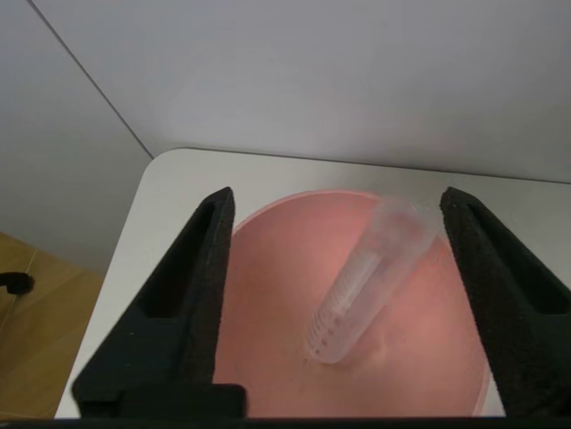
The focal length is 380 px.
the point at (x=322, y=391) camera distance - 9.1 inches
the pink bowl near (x=282, y=333) camera distance - 9.8 inches
the point at (x=569, y=146) camera distance - 9.6 inches
the point at (x=1, y=47) camera distance - 10.0 inches
the point at (x=352, y=87) camera distance - 9.2 inches
the point at (x=69, y=310) camera distance - 42.6 inches
